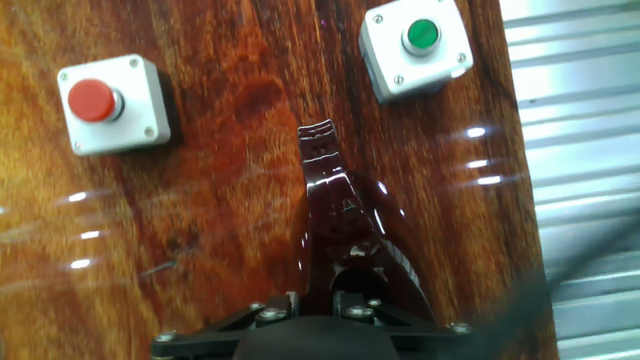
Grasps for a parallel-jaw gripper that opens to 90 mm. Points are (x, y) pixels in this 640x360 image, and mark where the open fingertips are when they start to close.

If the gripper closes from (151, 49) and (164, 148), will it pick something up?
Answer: No

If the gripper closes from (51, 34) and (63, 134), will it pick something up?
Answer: No

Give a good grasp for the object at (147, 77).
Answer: [[98, 158], [104, 49]]

